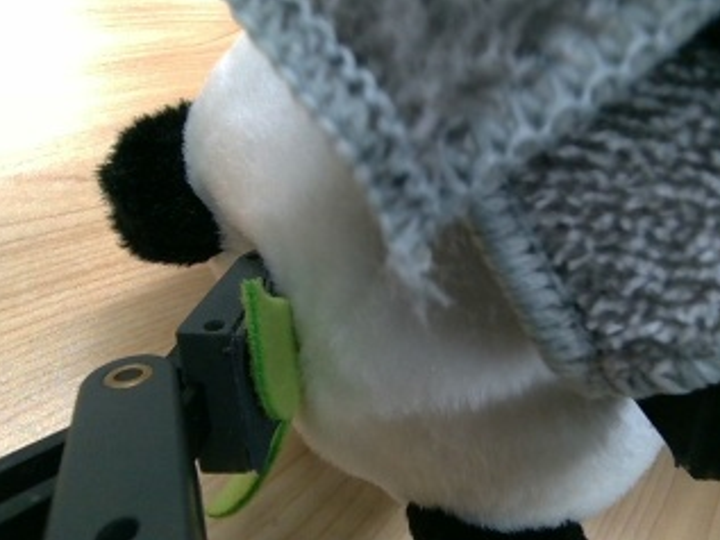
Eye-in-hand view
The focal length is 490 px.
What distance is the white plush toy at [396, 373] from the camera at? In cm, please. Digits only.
8.1

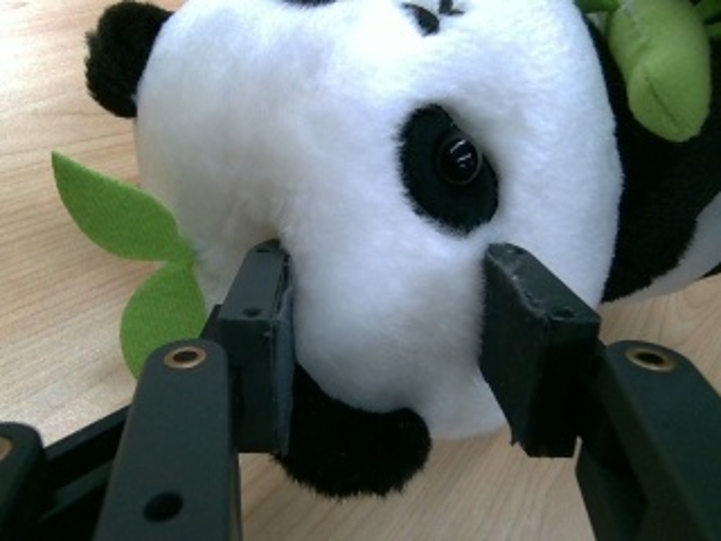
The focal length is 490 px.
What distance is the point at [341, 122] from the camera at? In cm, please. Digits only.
10.3

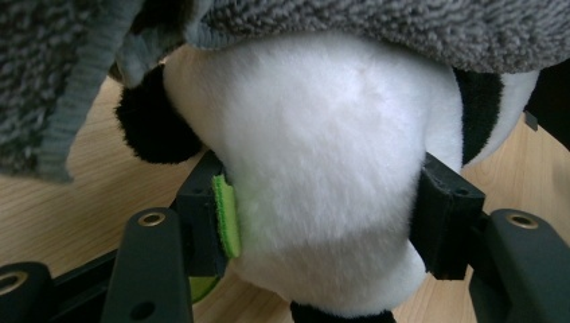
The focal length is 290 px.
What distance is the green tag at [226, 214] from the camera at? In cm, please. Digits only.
8.3

